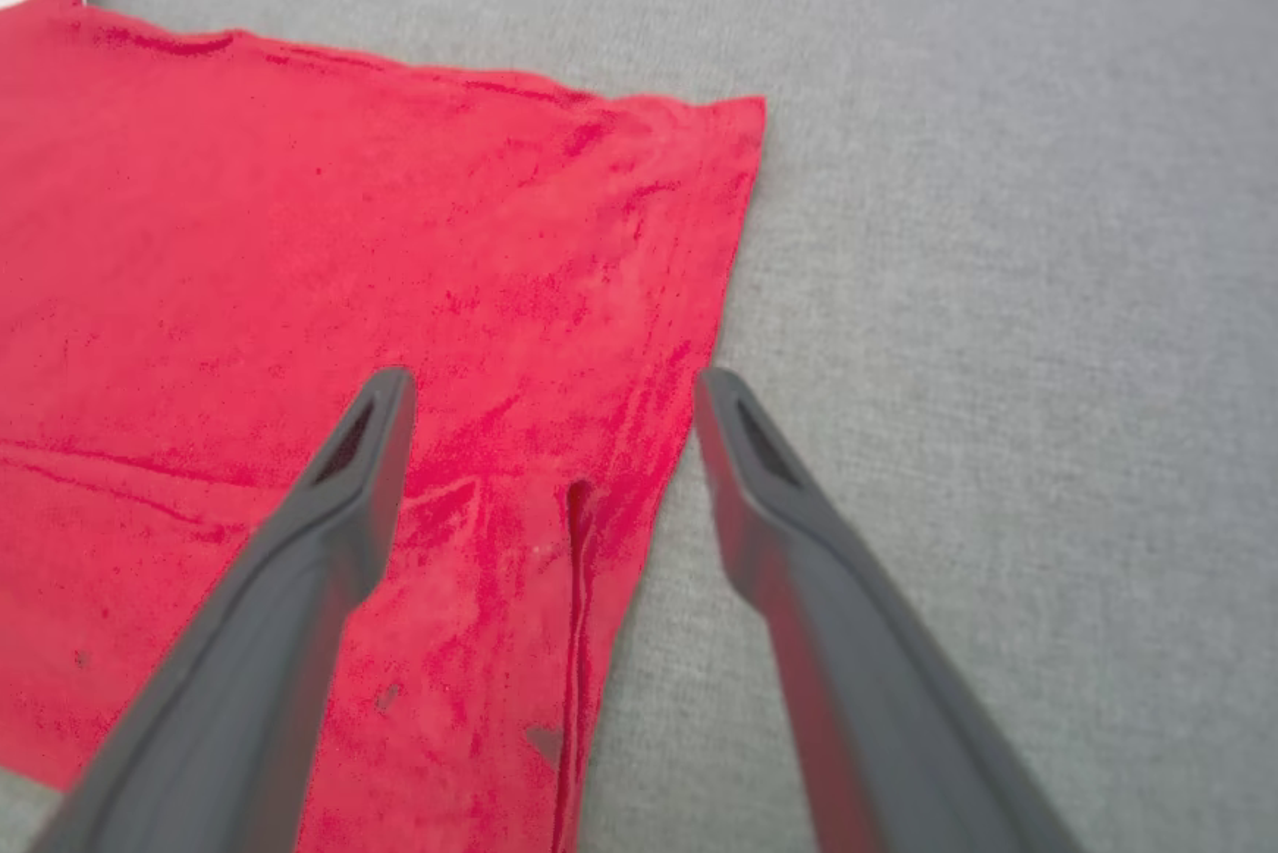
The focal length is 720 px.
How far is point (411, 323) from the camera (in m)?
0.20
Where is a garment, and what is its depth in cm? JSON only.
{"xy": [198, 269], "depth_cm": 22.1}
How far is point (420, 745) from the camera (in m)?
0.16
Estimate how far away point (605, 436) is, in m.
0.18
